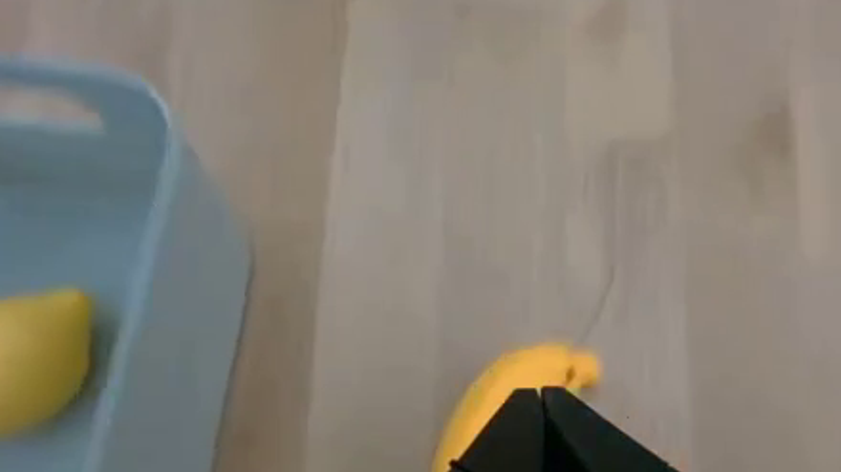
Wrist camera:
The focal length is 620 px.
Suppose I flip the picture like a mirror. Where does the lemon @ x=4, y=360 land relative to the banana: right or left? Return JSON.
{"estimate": "right"}
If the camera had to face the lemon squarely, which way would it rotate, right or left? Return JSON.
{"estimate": "left"}
